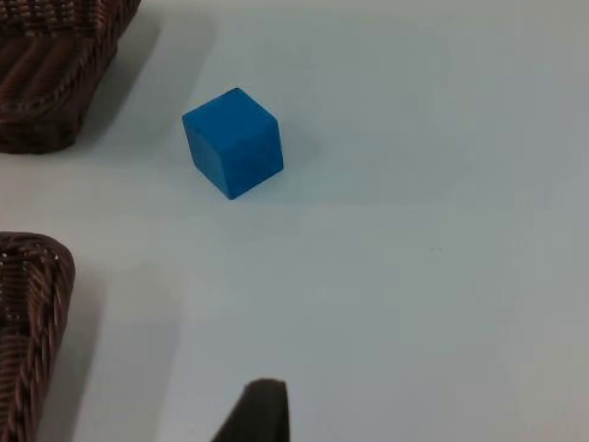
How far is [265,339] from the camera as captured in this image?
450 mm

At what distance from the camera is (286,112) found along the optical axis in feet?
1.924

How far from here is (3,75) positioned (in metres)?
0.620

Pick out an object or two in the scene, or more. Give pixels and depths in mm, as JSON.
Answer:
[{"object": "blue cube", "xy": [233, 142], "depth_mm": 498}]

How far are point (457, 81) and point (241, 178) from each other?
7.98 inches

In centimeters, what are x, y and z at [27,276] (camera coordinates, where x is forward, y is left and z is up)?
(43.3, 15.5, -3.2)

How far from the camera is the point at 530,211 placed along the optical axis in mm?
498

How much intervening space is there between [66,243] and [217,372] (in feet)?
0.507

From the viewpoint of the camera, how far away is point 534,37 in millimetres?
623

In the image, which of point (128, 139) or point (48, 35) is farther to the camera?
point (48, 35)

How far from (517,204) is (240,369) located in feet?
0.727

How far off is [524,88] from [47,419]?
0.420m

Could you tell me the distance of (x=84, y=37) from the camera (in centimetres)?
64.7

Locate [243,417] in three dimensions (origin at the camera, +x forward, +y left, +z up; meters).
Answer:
(0.099, 0.007, -0.026)

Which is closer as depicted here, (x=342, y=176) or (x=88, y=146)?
(x=342, y=176)

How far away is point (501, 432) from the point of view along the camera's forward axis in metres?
0.397

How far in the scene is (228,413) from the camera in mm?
419

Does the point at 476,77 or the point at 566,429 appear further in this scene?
the point at 476,77
